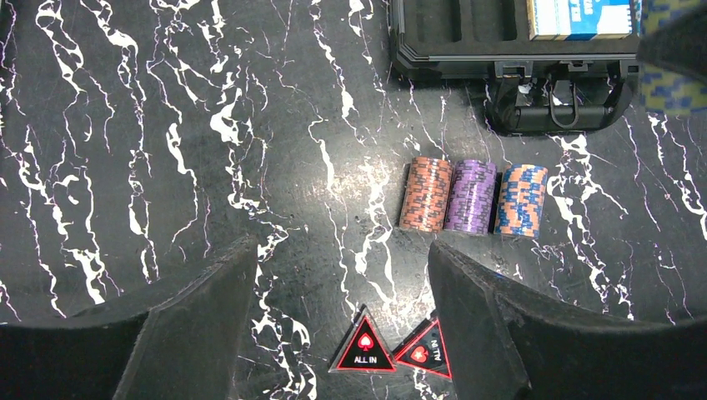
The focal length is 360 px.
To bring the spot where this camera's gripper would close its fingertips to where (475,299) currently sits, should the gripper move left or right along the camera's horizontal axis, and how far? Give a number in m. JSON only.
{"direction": "right", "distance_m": 0.036}

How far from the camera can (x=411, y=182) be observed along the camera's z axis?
340 millimetres

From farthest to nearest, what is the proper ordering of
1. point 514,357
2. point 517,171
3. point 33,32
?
point 33,32
point 517,171
point 514,357

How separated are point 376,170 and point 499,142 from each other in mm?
133

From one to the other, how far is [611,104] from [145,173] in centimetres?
47.0

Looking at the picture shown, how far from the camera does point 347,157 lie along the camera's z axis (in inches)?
14.43

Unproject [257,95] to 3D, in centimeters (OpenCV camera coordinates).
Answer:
(-9.2, -11.0, 36.7)

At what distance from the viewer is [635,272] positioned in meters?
0.370

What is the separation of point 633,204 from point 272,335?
39.7 cm

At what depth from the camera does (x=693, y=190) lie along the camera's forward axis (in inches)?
14.96

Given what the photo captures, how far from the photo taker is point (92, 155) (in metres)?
0.355

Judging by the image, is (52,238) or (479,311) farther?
(52,238)

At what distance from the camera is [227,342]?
0.114 metres

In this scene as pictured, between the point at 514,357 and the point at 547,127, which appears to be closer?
the point at 514,357

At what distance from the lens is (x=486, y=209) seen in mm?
331

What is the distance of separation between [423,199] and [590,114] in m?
0.196

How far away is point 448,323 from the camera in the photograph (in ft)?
0.392

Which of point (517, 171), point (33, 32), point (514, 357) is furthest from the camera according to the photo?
point (33, 32)

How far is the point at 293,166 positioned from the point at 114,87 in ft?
0.652

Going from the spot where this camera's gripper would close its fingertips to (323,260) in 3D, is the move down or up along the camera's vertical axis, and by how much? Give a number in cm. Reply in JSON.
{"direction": "down", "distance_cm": 3.8}

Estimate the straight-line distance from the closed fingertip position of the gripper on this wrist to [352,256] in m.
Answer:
0.213

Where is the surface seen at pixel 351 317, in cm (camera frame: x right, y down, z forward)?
(0.4, 11.2, 35.4)

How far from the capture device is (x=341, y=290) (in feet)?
1.167

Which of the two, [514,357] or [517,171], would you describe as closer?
[514,357]

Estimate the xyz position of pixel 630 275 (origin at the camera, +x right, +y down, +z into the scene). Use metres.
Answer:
(0.295, 0.075, 0.370)

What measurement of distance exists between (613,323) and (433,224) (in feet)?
0.862

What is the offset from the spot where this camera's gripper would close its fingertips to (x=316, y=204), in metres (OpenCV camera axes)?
(-0.028, -0.017, 0.212)
